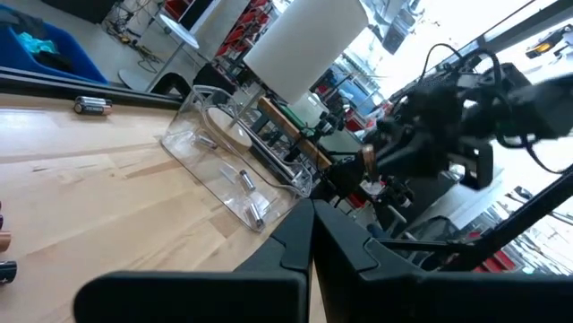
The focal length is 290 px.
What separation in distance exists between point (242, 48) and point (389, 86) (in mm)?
2528

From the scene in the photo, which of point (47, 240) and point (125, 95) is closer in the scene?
point (47, 240)

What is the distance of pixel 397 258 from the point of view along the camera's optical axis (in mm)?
63

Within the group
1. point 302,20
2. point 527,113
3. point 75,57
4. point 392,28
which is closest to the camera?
point 527,113

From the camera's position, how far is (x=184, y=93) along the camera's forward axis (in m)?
0.658

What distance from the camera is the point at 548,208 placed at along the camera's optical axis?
2.113 ft

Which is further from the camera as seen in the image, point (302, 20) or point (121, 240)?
point (302, 20)

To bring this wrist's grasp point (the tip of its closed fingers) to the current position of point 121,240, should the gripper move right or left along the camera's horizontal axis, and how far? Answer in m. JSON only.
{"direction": "left", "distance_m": 0.174}

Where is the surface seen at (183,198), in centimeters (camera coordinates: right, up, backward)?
(-14.8, -4.8, -40.5)

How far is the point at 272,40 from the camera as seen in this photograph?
0.615 meters

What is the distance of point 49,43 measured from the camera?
1895 millimetres

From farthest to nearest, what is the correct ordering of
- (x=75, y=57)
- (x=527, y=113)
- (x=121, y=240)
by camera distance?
(x=75, y=57), (x=527, y=113), (x=121, y=240)

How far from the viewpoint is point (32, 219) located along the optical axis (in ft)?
0.774

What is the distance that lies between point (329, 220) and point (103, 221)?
0.917 feet

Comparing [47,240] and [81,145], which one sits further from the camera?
[81,145]

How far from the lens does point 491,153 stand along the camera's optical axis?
306mm

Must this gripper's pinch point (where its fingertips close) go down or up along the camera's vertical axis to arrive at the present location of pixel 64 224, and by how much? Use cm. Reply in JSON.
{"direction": "down", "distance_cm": 3.4}

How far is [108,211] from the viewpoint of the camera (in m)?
0.297

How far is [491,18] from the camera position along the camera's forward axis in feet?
10.256

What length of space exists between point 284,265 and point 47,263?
250 millimetres

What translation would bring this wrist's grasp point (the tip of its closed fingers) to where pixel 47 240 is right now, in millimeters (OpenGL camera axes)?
(-205, -43, -122)

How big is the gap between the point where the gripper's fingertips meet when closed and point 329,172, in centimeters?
66.2

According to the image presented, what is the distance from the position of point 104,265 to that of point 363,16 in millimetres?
625

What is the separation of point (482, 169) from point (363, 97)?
451.8 centimetres

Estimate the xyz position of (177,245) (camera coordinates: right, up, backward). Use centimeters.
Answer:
(-12.8, -9.3, -33.3)

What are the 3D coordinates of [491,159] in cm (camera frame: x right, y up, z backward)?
(21.7, 0.5, -30.6)

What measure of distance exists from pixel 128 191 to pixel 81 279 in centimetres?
12.6
